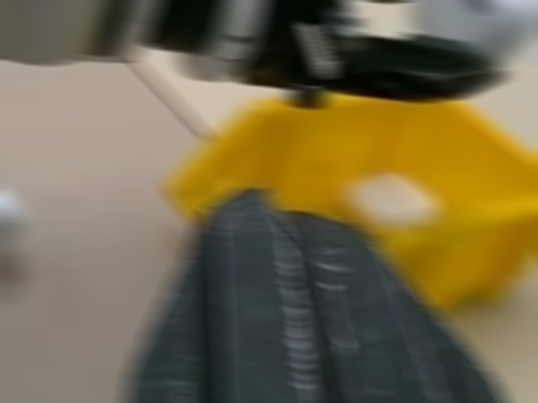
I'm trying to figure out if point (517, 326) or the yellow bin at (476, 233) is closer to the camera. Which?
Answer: Between point (517, 326) and the yellow bin at (476, 233), the lens is nearest to the yellow bin at (476, 233).
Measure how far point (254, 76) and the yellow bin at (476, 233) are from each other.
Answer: Going straight from point (254, 76) to the yellow bin at (476, 233) covers 127 mm.
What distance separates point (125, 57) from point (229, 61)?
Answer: As the crow flies, point (125, 57) to point (229, 61) is 38 mm.
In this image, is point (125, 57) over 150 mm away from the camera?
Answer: yep
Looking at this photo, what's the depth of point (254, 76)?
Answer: From the lens, point (254, 76) is about 313 mm away.
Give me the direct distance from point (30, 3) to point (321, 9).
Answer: The estimated distance from point (321, 9) to point (30, 3) is 104 mm.
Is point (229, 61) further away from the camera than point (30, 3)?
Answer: yep
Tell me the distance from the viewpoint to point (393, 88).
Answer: The camera is separated from point (393, 88) by 319 mm.
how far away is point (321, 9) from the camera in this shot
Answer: The camera is separated from point (321, 9) by 298 mm.
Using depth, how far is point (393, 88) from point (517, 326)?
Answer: A string stretched from point (393, 88) to point (517, 326) would measure 176 mm.
